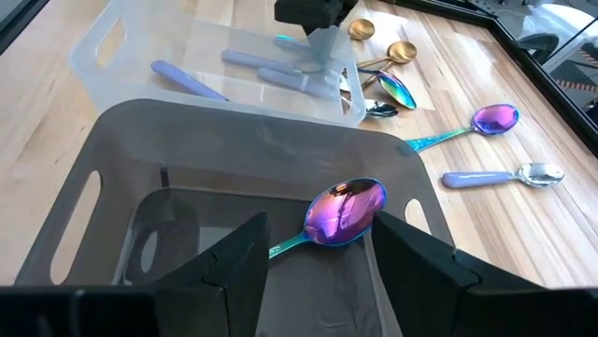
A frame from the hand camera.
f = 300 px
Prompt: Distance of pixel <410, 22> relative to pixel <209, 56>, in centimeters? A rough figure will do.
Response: 40 centimeters

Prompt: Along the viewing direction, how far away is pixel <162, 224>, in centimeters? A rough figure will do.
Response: 21 centimeters

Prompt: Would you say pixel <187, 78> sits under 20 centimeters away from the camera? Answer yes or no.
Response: no

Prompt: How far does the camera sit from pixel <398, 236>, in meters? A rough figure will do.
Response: 0.09 meters

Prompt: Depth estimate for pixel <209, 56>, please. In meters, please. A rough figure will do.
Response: 0.34 meters

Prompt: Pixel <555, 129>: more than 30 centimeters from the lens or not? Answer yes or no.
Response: yes

